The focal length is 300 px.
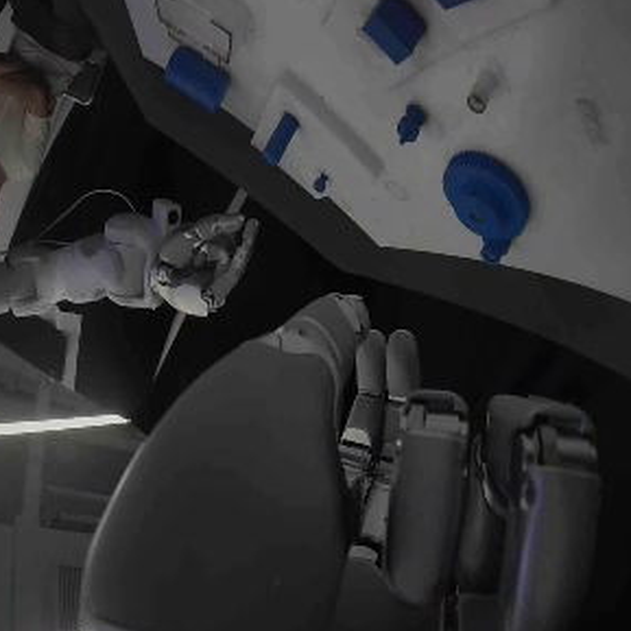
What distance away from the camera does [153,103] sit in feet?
1.63

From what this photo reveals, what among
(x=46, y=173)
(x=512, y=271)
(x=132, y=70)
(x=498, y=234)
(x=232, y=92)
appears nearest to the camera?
(x=498, y=234)

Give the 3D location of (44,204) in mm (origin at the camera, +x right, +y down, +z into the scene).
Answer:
(-1550, -603, 1266)

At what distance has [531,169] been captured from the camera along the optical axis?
0.465ft

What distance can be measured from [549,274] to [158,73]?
51.0 cm

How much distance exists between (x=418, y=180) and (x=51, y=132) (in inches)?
85.24

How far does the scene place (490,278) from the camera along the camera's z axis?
29.4cm

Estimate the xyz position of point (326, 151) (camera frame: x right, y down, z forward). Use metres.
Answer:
(0.012, -0.127, 0.275)

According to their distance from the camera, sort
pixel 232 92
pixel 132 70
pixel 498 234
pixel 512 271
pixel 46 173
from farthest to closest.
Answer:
1. pixel 46 173
2. pixel 132 70
3. pixel 232 92
4. pixel 512 271
5. pixel 498 234

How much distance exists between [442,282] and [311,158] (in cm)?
23.3

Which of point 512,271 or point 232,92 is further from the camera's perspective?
point 232,92

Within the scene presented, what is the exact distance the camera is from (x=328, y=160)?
28.7 centimetres

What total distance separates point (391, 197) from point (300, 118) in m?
0.11

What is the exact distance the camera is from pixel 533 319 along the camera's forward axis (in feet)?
0.92

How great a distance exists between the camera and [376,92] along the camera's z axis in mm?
173

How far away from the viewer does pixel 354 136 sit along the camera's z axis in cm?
24.2

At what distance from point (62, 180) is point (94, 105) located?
1.298 feet

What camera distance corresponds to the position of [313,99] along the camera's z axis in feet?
0.74

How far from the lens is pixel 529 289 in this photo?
0.807 feet

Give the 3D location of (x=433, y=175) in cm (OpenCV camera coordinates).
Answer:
(9.3, -9.0, 22.1)

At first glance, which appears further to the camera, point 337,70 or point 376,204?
point 376,204

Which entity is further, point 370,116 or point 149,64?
point 149,64

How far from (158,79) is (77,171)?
1.47 m
